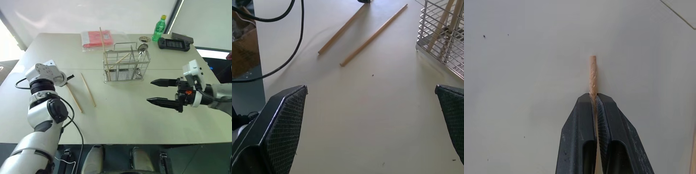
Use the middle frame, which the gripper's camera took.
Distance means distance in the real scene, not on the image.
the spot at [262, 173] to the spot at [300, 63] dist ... 329 millimeters
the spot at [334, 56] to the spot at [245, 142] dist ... 320 millimeters
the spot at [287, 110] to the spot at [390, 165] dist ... 192 millimeters
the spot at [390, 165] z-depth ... 229 millimeters
